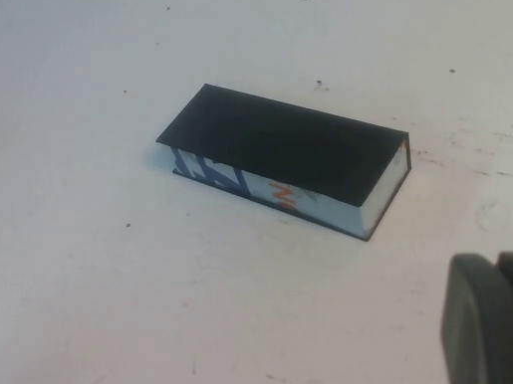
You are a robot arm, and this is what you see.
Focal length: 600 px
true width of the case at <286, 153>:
7.7 cm
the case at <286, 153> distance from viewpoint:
42.3 cm
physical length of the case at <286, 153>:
18.0 cm
